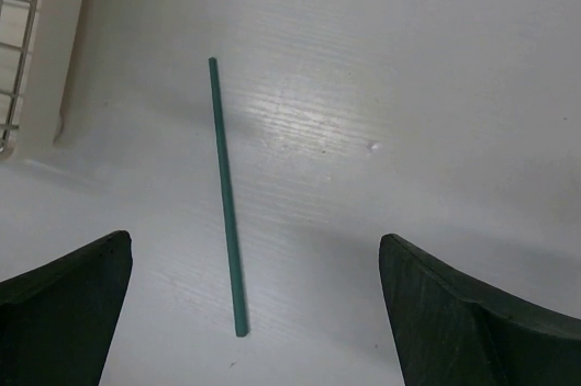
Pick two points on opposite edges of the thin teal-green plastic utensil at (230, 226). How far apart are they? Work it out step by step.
Real size ≈ 18.9 cm
Edge pixels: (212, 57), (243, 337)
Size in the image = √((243 − 212)² + (337 − 57)²) = 282 px
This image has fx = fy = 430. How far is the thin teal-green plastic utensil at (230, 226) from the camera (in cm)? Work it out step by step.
Depth = focal length × real size ÷ size in the image = 430 × 18.9 ÷ 282 = 28.8 cm
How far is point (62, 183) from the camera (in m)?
0.332
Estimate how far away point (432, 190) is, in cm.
25.1
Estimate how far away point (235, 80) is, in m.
0.284
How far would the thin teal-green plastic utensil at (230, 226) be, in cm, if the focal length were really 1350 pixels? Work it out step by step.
Depth = focal length × real size ÷ size in the image = 1350 × 18.9 ÷ 282 = 90.5 cm
